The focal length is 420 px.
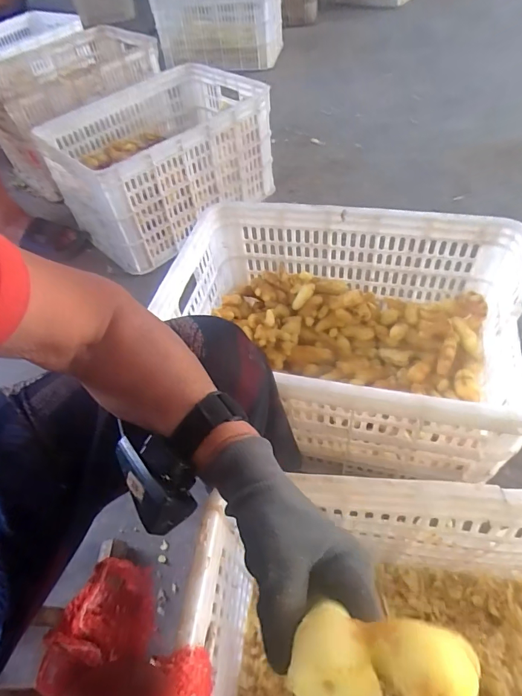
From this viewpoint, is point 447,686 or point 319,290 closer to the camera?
point 447,686

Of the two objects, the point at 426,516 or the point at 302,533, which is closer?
the point at 302,533

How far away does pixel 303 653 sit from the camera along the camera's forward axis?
0.18 m

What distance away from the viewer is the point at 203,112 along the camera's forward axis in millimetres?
1239

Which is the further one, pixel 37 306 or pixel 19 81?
pixel 19 81

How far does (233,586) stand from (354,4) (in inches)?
105.89

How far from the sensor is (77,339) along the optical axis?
0.981 feet

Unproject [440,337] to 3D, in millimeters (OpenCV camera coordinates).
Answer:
(314, -19, 733)

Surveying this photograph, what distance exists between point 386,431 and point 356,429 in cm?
3.8

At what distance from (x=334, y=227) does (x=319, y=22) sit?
6.617ft

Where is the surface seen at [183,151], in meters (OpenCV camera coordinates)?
(-0.177, -0.448, 0.955)

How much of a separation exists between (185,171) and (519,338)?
0.79 metres

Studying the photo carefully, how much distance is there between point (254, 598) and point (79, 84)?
1.34 meters

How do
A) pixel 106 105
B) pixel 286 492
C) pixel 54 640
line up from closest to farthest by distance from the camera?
pixel 286 492 → pixel 54 640 → pixel 106 105

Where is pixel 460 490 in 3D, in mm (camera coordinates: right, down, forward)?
(192, 137, 402)

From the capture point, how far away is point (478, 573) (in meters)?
0.58

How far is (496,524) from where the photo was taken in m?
0.41

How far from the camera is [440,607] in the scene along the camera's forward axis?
560 mm

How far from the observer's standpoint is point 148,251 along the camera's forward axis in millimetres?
1048

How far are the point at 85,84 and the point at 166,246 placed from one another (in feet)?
1.82

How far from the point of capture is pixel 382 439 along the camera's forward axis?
0.56m

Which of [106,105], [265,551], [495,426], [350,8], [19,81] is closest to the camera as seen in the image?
[265,551]

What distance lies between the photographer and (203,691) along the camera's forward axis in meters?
0.34
